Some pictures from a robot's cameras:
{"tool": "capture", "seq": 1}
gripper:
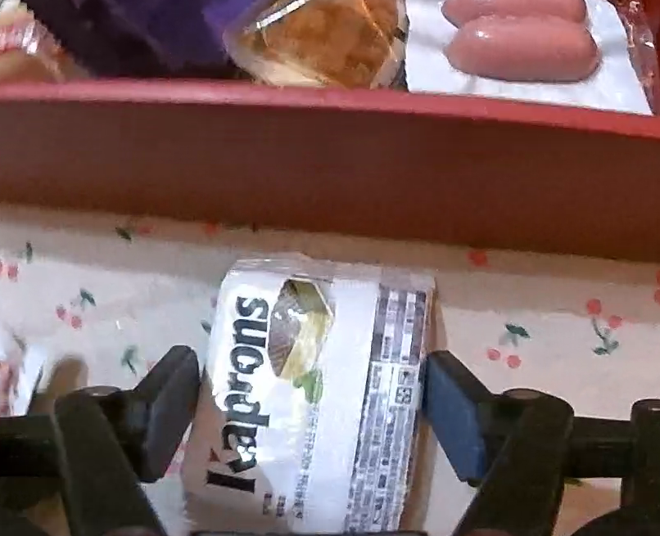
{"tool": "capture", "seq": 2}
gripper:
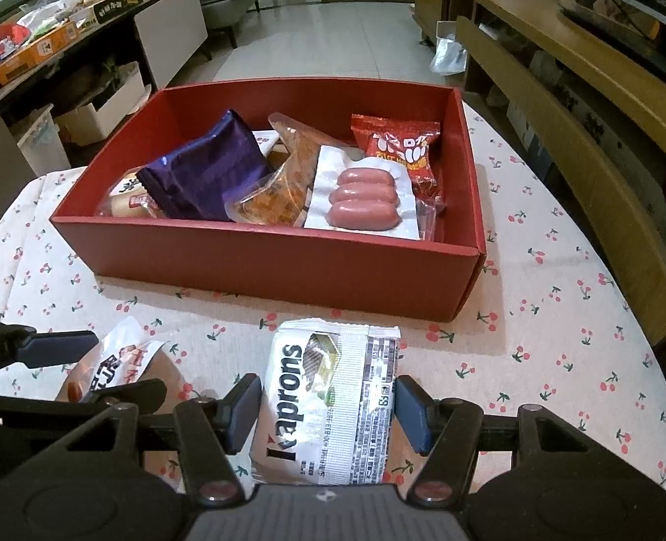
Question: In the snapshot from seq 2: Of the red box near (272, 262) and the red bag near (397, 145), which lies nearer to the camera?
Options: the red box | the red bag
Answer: the red box

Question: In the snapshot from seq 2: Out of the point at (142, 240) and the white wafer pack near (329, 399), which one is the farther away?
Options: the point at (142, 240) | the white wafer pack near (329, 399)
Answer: the point at (142, 240)

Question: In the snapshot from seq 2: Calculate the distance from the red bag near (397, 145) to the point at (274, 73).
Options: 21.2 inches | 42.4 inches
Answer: 42.4 inches

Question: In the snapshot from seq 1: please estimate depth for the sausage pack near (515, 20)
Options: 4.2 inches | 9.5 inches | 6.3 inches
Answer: 6.3 inches

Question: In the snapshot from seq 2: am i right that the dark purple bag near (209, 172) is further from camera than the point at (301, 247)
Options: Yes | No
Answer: Yes

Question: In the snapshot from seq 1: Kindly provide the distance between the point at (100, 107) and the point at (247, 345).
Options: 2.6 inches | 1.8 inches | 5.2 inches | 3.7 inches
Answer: 2.6 inches

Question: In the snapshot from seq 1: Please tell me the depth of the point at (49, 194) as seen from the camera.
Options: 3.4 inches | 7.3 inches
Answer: 7.3 inches

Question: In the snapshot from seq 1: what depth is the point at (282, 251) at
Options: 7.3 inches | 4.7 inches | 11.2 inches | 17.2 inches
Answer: 7.3 inches

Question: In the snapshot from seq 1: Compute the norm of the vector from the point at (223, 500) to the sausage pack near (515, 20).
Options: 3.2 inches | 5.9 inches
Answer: 5.9 inches

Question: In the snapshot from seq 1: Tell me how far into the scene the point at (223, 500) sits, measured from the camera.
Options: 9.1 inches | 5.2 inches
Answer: 5.2 inches

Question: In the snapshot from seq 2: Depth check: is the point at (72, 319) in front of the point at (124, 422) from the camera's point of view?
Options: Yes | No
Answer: No

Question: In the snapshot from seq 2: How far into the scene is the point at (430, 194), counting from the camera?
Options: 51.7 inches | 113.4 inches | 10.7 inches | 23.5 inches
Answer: 10.7 inches

